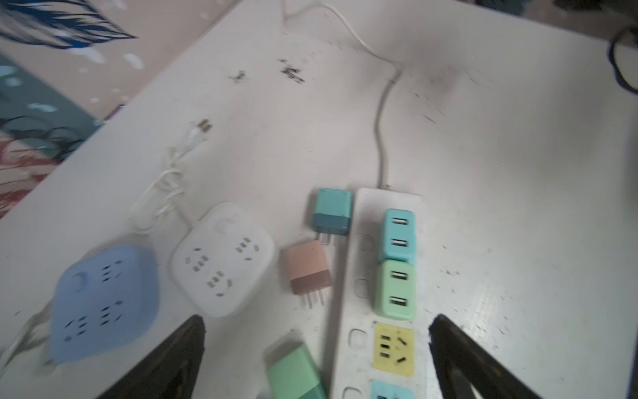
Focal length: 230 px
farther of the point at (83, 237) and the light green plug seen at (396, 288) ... The point at (83, 237).
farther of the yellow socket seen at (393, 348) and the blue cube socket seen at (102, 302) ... The blue cube socket.
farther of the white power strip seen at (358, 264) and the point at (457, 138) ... The point at (457, 138).
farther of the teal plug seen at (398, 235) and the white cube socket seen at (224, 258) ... The white cube socket.
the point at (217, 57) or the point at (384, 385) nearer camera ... The point at (384, 385).
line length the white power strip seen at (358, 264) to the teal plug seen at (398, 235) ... 5.8 centimetres.
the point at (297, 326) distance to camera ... 24.7 centimetres.
